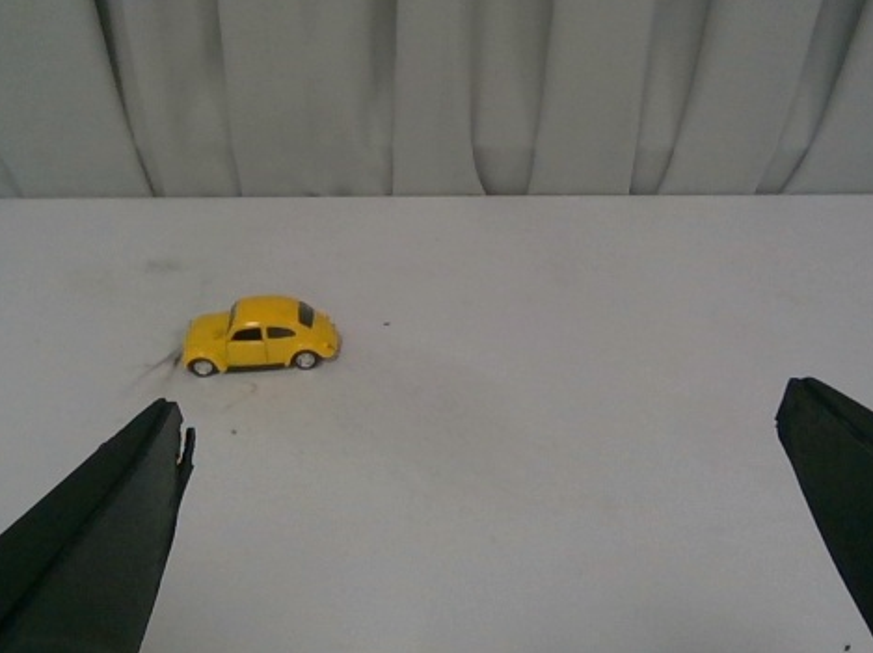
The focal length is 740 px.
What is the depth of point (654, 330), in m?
0.53
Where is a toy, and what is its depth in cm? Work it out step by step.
Location: (265, 332)
Edges: (187, 339), (334, 329)
Apparent span = sqrt((334 - 187)^2 + (339 - 329)^2) = 147 px
Real span: about 9.4 cm
Distance from the camera = focal length * real span / apparent span = 740 * 9.4 / 147 = 47.3 cm
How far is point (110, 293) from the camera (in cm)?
56.9
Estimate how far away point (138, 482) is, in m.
0.09
